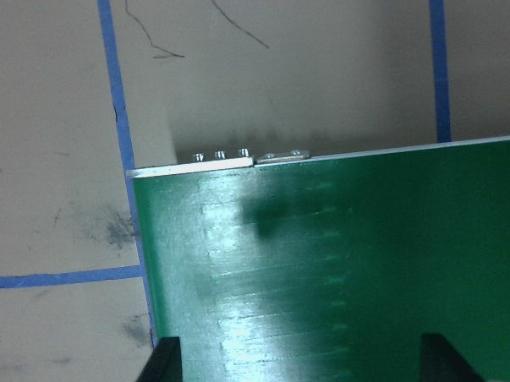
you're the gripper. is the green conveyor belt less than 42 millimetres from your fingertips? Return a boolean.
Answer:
false
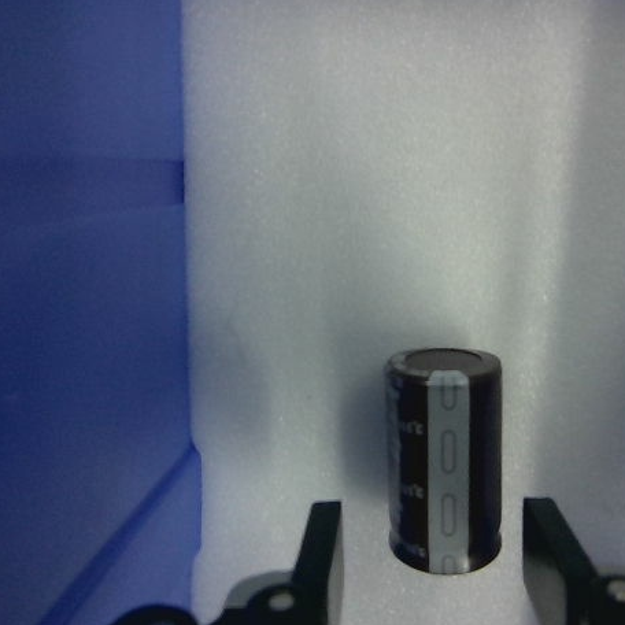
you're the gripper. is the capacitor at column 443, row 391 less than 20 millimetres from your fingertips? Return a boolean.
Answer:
false
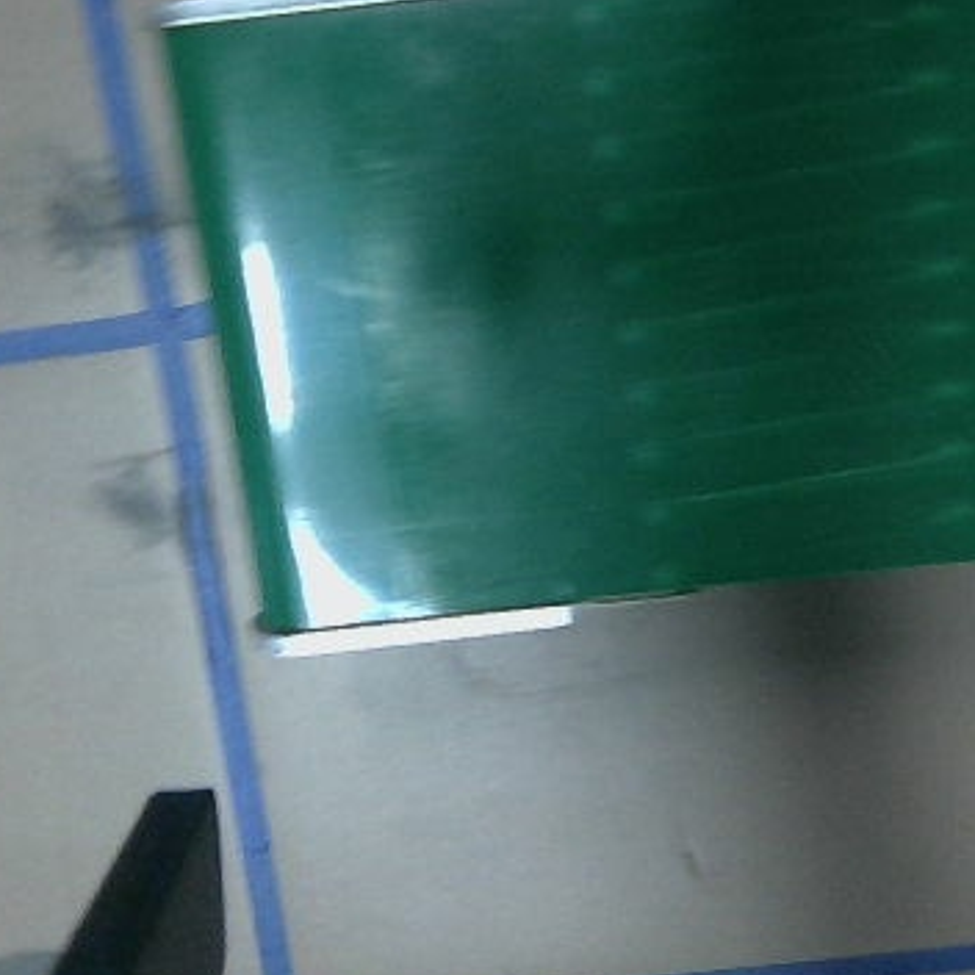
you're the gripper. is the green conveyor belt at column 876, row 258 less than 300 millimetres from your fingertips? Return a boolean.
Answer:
true
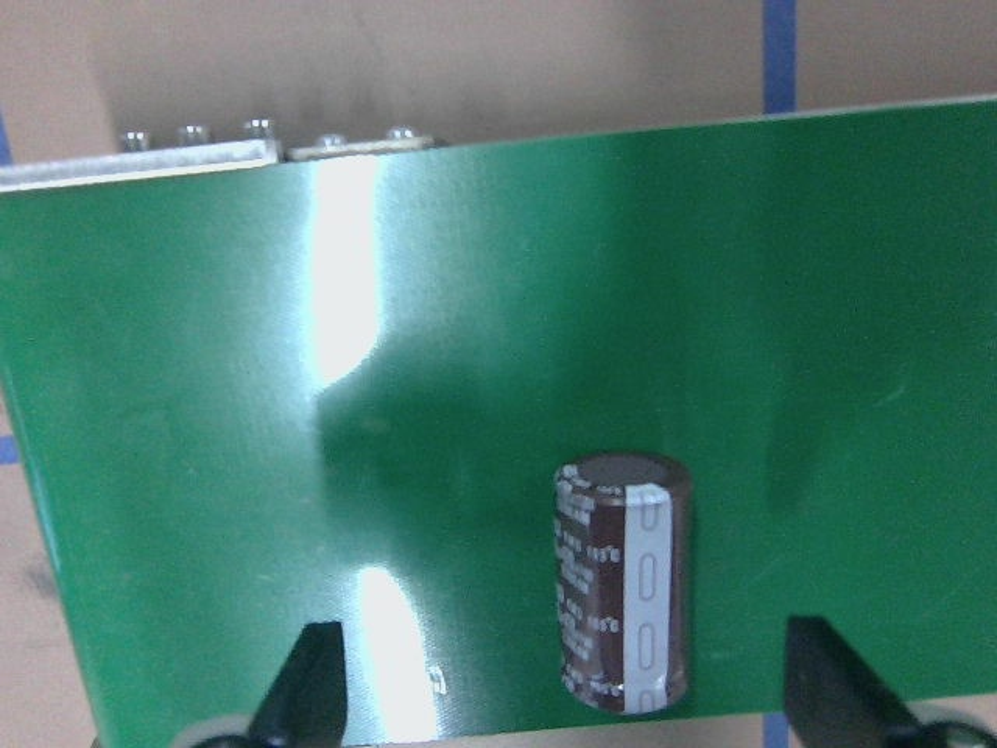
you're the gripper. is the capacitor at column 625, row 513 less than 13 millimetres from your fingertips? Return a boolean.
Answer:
false
